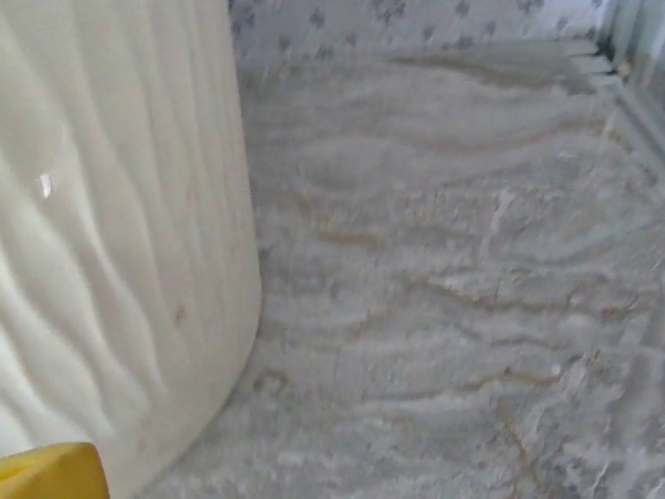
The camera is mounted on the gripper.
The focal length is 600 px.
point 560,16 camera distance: 47.4 cm
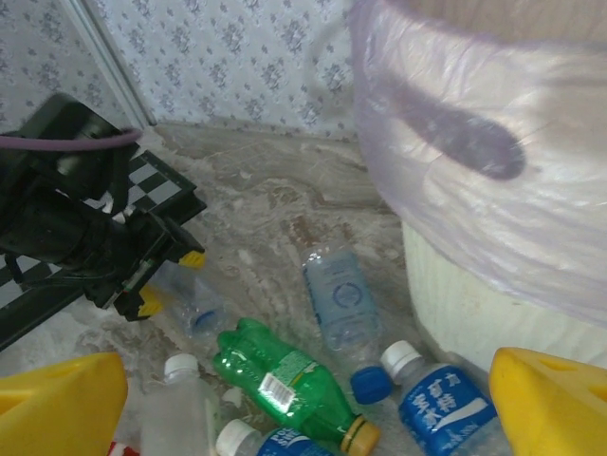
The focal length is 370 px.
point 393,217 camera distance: 48.4 cm
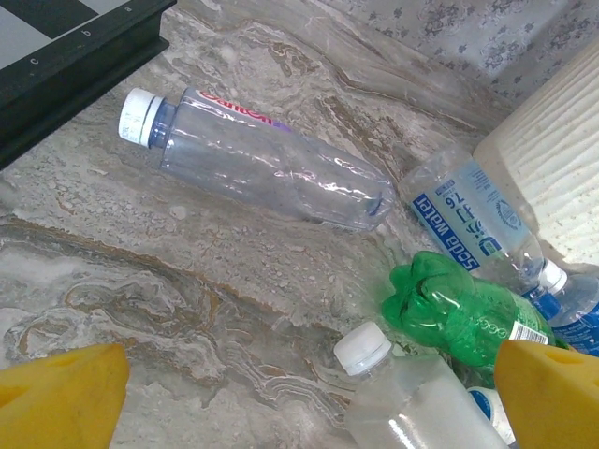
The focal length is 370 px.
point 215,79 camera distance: 30.6 cm
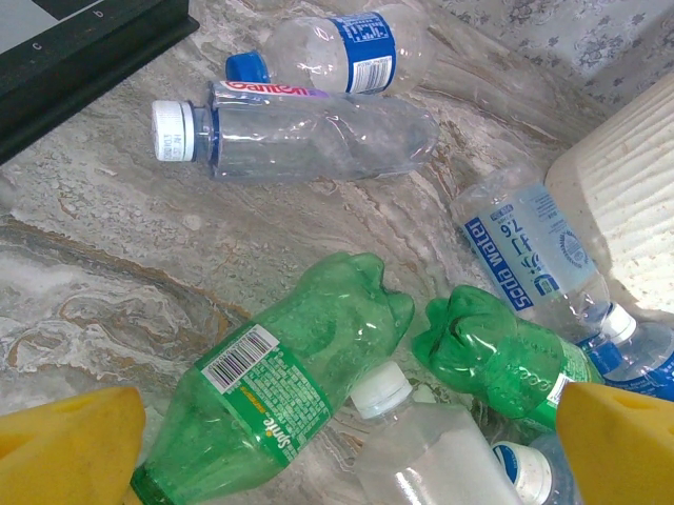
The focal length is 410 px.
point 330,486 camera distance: 21.7 cm
